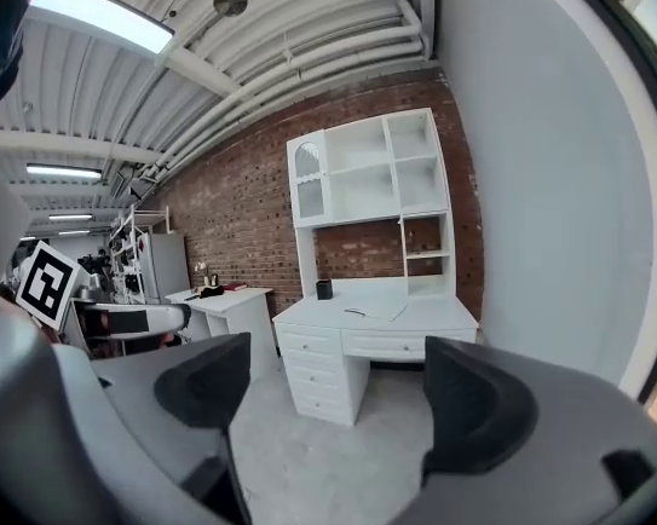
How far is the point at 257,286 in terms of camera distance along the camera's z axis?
189.7 centimetres

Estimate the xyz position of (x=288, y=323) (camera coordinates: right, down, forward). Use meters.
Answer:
(-0.213, 0.328, 0.951)

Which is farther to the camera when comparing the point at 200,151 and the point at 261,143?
the point at 200,151

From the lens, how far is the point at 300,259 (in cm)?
128.8

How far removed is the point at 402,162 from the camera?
957mm

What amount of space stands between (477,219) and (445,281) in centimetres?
52.7

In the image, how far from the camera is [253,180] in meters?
1.717

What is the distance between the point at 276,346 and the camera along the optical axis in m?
1.845

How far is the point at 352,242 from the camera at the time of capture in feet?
4.729

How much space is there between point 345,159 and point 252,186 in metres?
1.041

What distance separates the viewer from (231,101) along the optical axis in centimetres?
118.7

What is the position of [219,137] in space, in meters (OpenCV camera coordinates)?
(-1.320, -1.471, 1.715)

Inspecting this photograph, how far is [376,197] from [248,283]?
158.3 cm

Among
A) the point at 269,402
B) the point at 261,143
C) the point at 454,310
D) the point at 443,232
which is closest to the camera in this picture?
the point at 454,310

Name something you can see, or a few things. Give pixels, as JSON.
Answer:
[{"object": "ceiling light panel", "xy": [92, 13]}]

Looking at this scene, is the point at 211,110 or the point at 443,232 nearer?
the point at 443,232

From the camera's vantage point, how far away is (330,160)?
113.3 centimetres

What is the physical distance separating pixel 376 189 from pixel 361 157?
27.5cm
